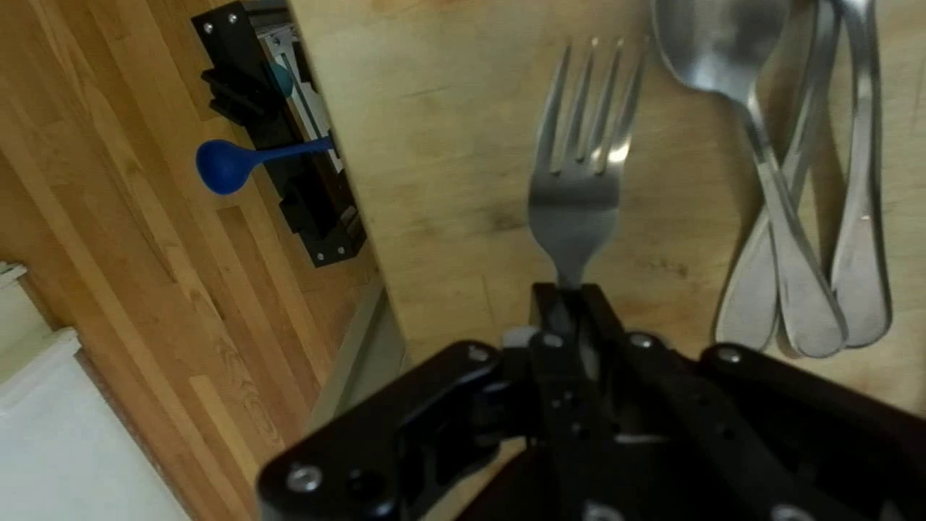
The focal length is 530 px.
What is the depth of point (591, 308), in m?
0.148
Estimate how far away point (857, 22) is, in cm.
14.7
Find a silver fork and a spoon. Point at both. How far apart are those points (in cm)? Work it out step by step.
Silver fork: pixel (575, 210), depth ≈ 16.3 cm
Spoon: pixel (723, 43), depth ≈ 15.2 cm
Difference across the image ≈ 6.2 cm
Depth difference = 16.3 - 15.2 = 1.1 cm
Straight-line distance = √(difference across the image² + depth difference²) = √(6.2² + 1.1²) = 6.3 cm
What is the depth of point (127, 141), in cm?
111.3
